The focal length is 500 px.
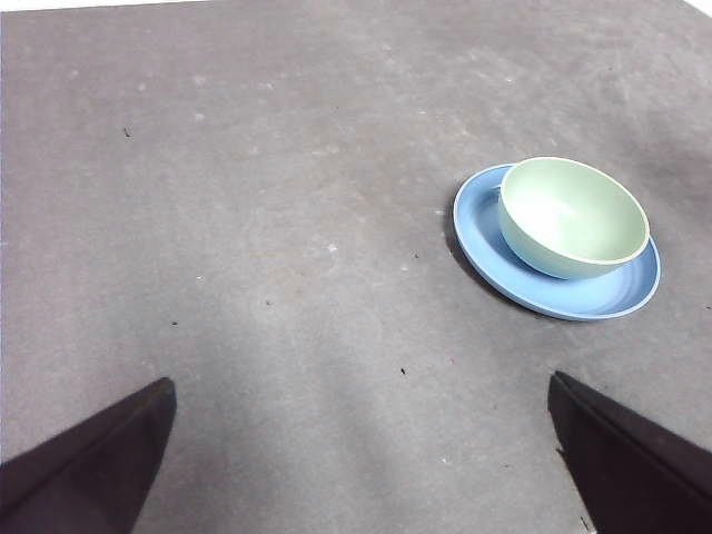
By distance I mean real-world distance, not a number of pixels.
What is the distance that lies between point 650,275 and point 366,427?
12.06 inches

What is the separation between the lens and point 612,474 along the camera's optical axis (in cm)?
9.5

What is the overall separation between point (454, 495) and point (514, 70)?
0.593 metres

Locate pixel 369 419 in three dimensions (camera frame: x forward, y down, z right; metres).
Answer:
(0.367, 0.111, 0.004)

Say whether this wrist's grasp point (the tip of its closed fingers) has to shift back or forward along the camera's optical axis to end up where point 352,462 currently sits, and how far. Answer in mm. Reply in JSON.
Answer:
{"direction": "forward", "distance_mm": 223}

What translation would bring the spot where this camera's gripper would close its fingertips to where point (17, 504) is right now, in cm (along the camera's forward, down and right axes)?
(-5.0, 0.5, -5.2)

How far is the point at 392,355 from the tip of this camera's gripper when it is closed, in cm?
28.2

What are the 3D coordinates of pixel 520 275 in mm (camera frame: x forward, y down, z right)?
(471, 7, 145)

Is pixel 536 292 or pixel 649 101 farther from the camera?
pixel 649 101

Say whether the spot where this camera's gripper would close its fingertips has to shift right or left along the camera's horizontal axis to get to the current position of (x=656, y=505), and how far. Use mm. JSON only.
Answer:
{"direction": "right", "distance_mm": 47}

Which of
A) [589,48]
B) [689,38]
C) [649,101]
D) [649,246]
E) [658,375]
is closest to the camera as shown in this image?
[658,375]

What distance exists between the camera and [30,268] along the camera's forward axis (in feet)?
1.327

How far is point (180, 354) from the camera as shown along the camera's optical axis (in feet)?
1.239

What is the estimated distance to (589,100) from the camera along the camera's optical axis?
2.282 feet

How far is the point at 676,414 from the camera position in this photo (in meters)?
0.406

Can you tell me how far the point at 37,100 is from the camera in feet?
1.744

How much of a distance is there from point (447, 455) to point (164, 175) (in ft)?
1.189

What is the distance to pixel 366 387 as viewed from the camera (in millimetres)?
382

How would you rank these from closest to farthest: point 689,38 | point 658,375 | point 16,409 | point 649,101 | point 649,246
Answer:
1. point 16,409
2. point 658,375
3. point 649,246
4. point 649,101
5. point 689,38

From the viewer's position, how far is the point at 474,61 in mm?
718

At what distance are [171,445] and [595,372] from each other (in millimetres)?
332

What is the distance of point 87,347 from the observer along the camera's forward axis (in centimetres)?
37.0

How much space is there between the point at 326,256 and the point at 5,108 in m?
0.373

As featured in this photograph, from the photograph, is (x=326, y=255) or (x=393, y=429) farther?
(x=326, y=255)

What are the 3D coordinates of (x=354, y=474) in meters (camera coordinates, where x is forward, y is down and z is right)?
(0.341, 0.140, -0.007)

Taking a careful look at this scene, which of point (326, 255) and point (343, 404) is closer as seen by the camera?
point (343, 404)

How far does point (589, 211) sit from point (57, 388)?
1.587 feet
